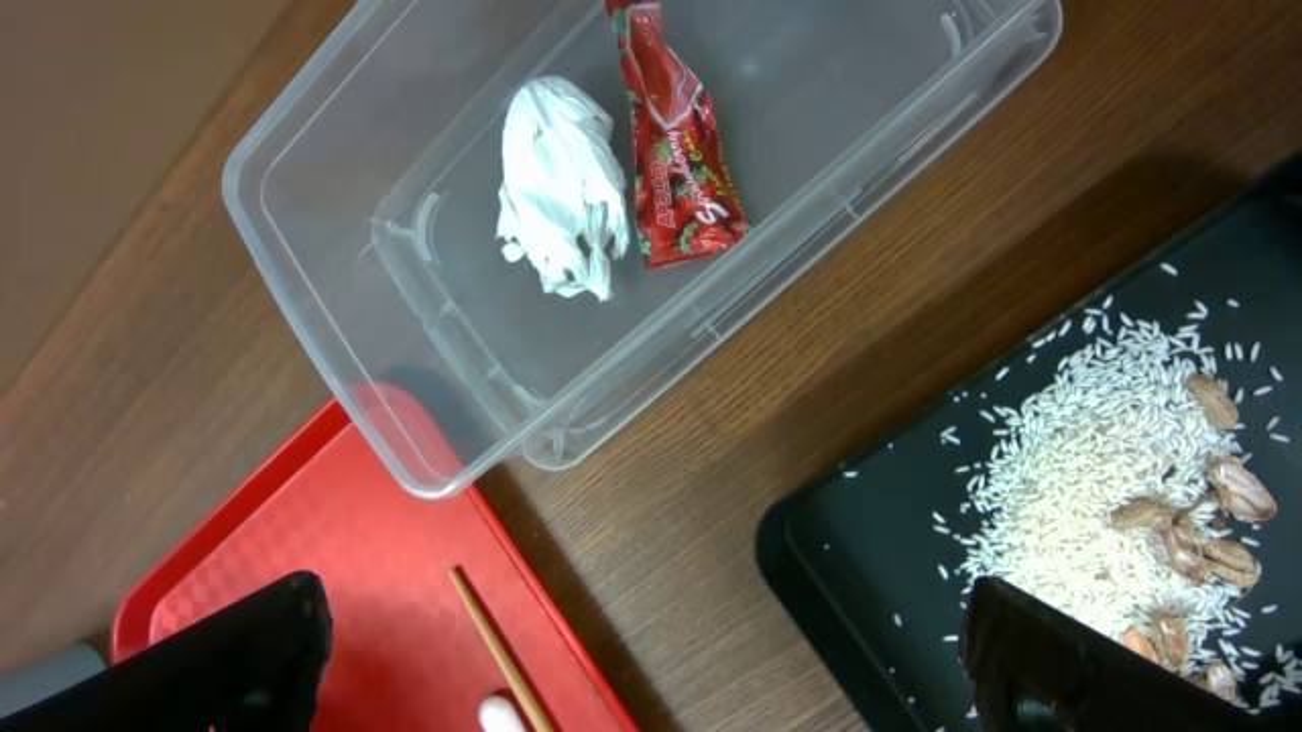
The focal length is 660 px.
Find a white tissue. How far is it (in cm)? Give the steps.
Location: (562, 173)
Edge pixels: (560, 293), (572, 84)
Size in the image = sqrt((572 - 560)^2 + (293 - 84)^2) = 209 px
Real size ≈ 10.0 cm
Depth = focal length * real size / size in the image = 660 * 10.0 / 209 = 31.6 cm
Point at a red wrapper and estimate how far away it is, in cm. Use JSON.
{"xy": [694, 224], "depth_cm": 30.1}
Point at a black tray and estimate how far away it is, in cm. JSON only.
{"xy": [851, 547], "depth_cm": 30.6}
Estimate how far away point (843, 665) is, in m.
0.295
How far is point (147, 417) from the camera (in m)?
0.444
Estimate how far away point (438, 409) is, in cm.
35.6
